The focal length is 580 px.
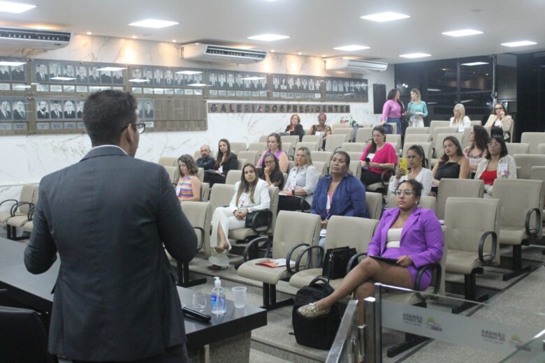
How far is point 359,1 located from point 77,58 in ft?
16.5

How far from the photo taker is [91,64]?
10.3m

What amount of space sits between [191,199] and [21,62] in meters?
4.50

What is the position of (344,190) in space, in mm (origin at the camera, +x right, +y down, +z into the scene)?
(699, 91, 5613)

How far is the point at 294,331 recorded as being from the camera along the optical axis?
4.26m

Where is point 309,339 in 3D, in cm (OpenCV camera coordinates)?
(27, 112, 413)

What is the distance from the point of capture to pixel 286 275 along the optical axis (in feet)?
15.7

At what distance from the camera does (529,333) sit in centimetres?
212

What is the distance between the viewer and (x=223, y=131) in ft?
41.0

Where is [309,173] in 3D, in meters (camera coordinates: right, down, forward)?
(0.45, -0.10, 6.98)

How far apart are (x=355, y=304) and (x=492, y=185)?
4185mm

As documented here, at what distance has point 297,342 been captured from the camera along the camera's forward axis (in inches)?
166

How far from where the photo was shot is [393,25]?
34.2 feet

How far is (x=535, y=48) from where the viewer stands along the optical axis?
48.5 feet

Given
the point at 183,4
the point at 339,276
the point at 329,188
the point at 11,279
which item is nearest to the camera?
the point at 11,279

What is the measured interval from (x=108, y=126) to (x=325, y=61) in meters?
13.8

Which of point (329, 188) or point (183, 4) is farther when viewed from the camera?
point (183, 4)

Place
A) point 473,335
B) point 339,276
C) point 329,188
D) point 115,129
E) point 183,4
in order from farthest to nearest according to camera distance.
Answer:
point 183,4, point 329,188, point 339,276, point 473,335, point 115,129

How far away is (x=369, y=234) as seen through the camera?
4.64 meters

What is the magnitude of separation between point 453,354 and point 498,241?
260 centimetres

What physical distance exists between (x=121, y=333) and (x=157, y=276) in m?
0.19

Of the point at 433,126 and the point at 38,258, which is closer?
the point at 38,258

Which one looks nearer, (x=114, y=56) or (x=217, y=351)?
(x=217, y=351)
